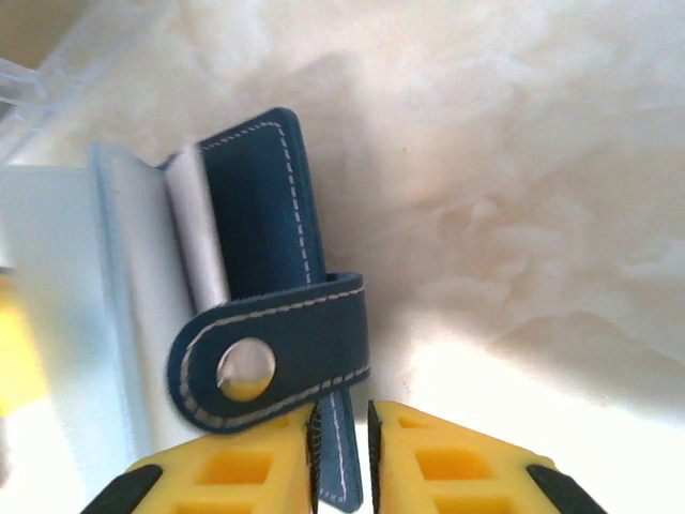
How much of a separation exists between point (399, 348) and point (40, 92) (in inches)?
7.23

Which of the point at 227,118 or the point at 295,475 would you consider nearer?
the point at 295,475

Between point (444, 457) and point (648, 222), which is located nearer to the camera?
point (444, 457)

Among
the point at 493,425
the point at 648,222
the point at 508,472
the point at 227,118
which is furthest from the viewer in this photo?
the point at 227,118

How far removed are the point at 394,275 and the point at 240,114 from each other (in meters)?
0.072

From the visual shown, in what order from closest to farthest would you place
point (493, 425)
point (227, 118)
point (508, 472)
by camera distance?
point (508, 472)
point (493, 425)
point (227, 118)

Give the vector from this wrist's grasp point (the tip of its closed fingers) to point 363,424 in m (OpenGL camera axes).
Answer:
(0.006, -0.016, -0.039)

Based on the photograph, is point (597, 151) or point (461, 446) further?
point (597, 151)

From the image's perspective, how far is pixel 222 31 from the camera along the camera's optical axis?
0.435 ft

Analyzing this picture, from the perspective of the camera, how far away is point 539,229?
0.101m

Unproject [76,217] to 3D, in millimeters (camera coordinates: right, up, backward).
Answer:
(-69, 11, -109)

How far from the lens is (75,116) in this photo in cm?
17.2

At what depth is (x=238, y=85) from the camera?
5.25 inches

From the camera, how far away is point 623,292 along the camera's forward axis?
0.095 metres

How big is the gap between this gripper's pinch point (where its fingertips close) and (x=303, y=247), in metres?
0.040

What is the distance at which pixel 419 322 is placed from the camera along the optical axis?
0.119 meters

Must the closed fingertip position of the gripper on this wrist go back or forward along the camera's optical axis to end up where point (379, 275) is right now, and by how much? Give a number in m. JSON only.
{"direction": "forward", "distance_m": 0.029}

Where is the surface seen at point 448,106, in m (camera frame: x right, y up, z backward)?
(0.027, 0.039, -0.106)

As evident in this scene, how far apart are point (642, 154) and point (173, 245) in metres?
0.108

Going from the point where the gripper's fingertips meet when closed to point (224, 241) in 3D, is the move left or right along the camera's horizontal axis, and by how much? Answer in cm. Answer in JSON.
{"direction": "left", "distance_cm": 3.1}

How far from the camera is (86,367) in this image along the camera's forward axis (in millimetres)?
109

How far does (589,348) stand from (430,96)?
73 millimetres

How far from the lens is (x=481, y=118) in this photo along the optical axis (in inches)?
4.06

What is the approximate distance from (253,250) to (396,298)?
43 millimetres

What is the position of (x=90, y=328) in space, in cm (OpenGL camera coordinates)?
(-6.5, -1.7, -10.8)

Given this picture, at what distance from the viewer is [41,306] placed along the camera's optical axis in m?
0.107

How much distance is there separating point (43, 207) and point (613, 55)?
140mm
